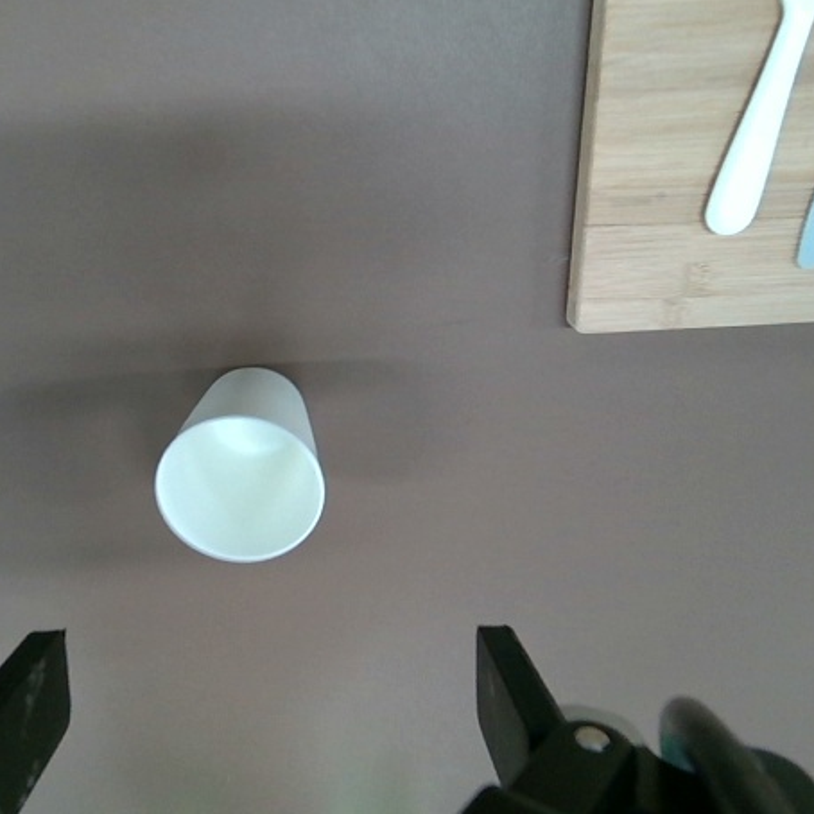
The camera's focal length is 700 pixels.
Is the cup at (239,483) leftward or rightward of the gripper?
Left, as far as I can tell.
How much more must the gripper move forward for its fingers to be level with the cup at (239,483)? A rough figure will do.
About 21 cm.
